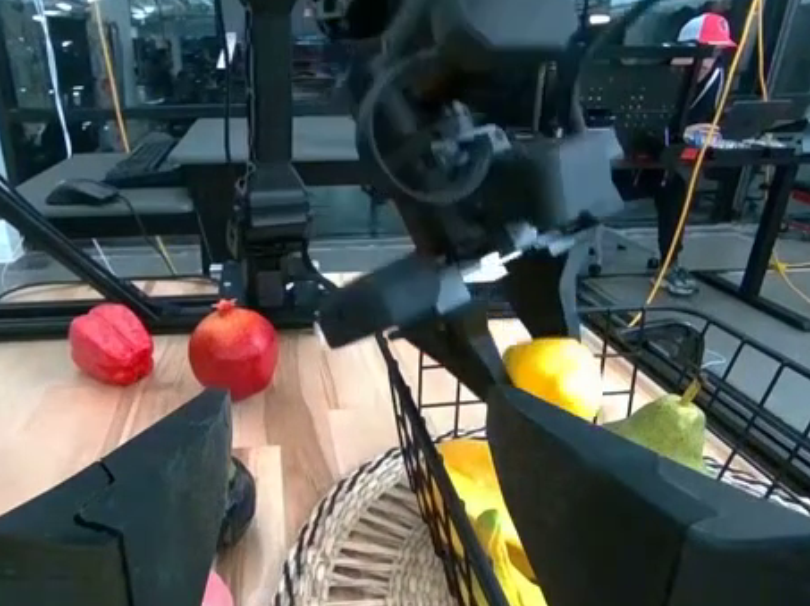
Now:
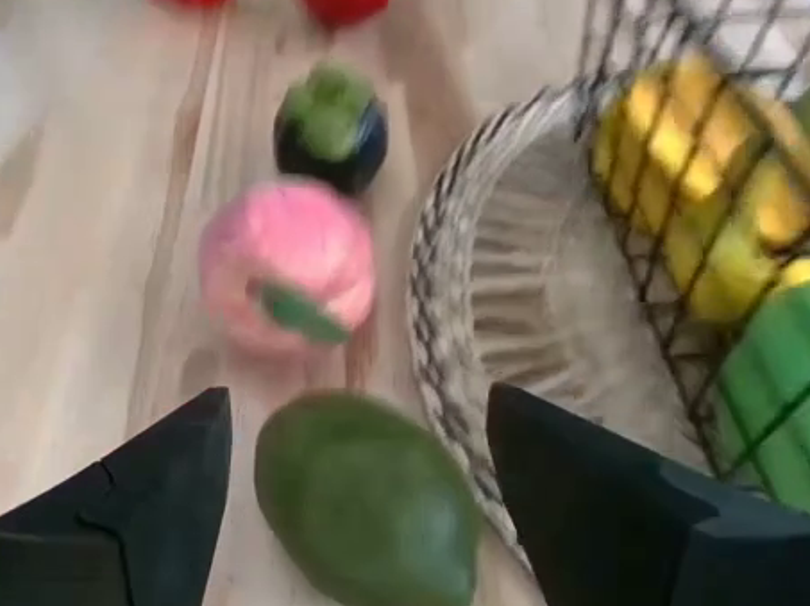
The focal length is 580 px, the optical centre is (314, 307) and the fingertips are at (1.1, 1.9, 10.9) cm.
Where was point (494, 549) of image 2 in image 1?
out of view
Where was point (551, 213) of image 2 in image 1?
[394, 557]
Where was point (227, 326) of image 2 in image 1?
out of view
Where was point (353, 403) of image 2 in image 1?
out of view
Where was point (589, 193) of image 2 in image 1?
[424, 539]
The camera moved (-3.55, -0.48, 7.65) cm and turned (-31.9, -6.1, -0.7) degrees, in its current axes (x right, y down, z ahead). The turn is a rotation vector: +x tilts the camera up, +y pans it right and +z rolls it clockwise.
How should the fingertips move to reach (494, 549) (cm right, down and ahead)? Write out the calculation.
Match in image 1: out of view, so can't triangulate
Depth by eye: about 21.0 cm
Right of the camera = (x - centre x) * depth / focal length = (494 - 314) * 21.0 / 580 = 6.5 cm
Down from the camera = (y - centre y) * depth / focal length = (549 - 307) * 21.0 / 580 = 8.8 cm
Offset = (right, down, depth) - fingertips = (6.5, 8.8, 21.0) - (1.1, 1.9, 10.9) = (5.4, 6.9, 10.1) cm
Would closing now pinch that exact spot? no
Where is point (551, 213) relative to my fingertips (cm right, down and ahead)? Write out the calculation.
Match in image 1: (394, 557)
Lens distortion: small
Corrected for the turn = (394, 557) rotated by (31.9, 6.1, 0.7) degrees = (450, 222)
Disparity in x = 450 - 551 = -101 px
Pixels from centre = 450 - 314 = 136 px
Depth = (focal length * move right - pixels from centre * move ahead) / disparity = (580 * (-3.55) - 136 * 7.65) / (-101) = (-2059 - 1040.4) / (-101) = -3099.4 / (-101) = 30.7 cm
Right of the camera = (x - centre x) * depth / focal length = (551 - 314) * 30.7 / 580 = 12.5 cm
Down from the camera = (y - centre y) * depth / focal length = (213 - 307) * 30.7 / 580 = -5.0 cm
Offset = (right, down, depth) - fingertips = (12.5, -5.0, 30.7) - (1.1, 1.9, 10.9) = (11.4, -6.9, 19.8) cm
Would closing now pinch that exact spot? no
